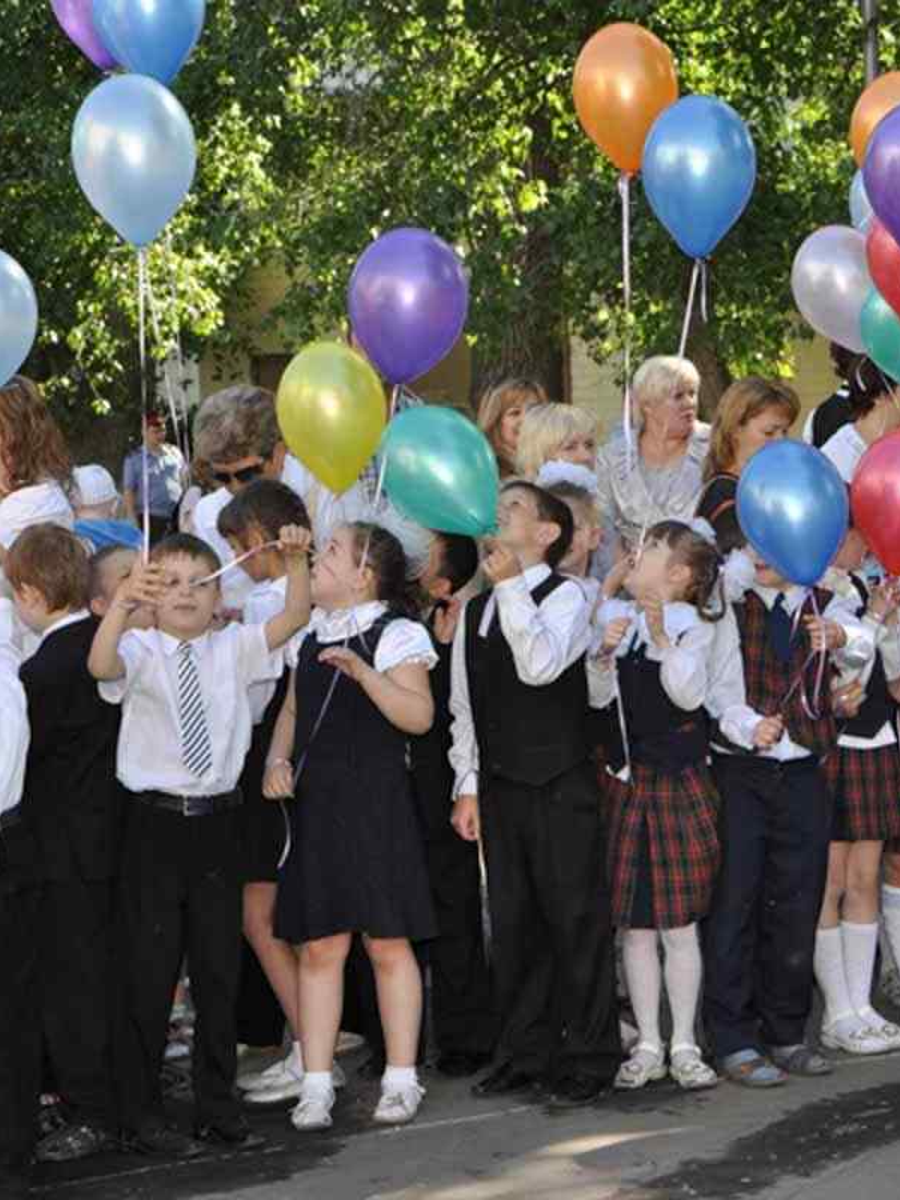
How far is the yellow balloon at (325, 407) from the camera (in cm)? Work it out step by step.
Endpoints: (332, 339), (332, 493)
Physical size: about 40.0 cm
Size in pixels = 493 - 339 = 154 px
Focal length: about 2520 px
Distance from the camera = focal length * physical size / size in pixels = 2520 * 40.0 / 154 = 654.5 cm
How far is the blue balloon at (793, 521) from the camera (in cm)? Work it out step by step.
Endpoints: (794, 439), (794, 584)
Physical size: about 37.2 cm
Size in pixels = 584 - 439 = 145 px
Distance from the camera = focal length * physical size / size in pixels = 2520 * 37.2 / 145 = 646.5 cm
